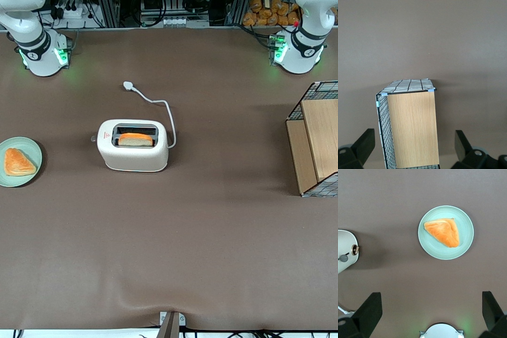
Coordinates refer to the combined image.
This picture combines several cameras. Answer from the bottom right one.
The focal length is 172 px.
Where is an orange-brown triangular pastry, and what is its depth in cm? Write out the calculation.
Pixel: (443, 232)
Opposite edges: (430, 234), (458, 231)
Span in pixels = sqrt((458 - 430)^2 + (234 - 231)^2) = 28 px
Actual span: about 9.8 cm
Distance = focal length * actual span / span in pixels = 172 * 9.8 / 28 = 60.2 cm
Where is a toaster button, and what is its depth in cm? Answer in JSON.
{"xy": [343, 257], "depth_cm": 51.8}
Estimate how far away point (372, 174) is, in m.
0.591
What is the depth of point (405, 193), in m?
0.604
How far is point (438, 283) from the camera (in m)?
0.677
